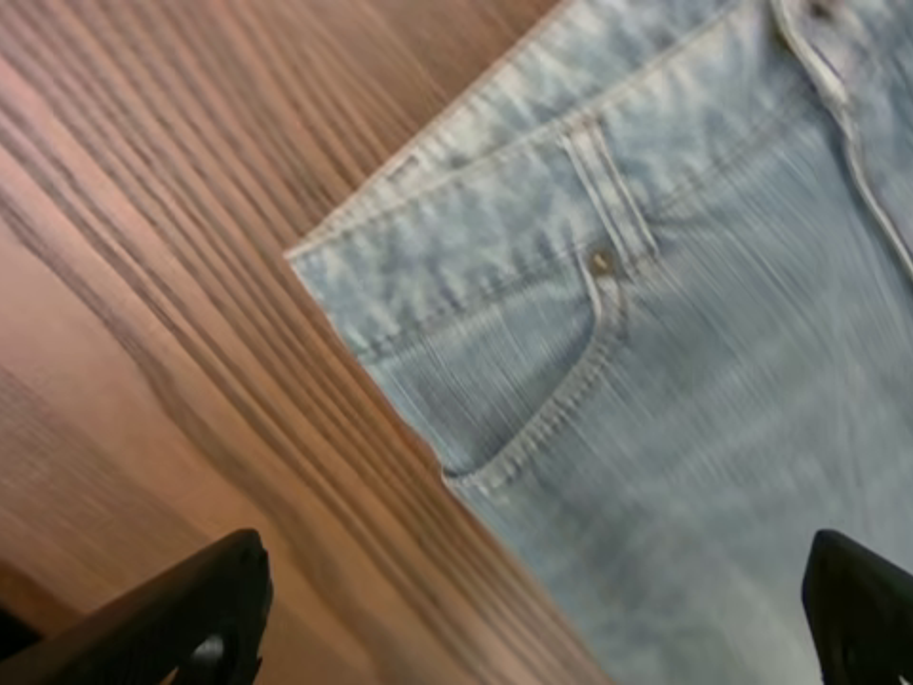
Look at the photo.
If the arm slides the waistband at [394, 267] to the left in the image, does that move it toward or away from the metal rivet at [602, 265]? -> away from
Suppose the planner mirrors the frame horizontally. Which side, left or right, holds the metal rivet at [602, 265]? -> left
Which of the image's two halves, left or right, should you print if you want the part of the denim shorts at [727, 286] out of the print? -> left
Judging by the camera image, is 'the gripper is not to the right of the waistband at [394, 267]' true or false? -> false
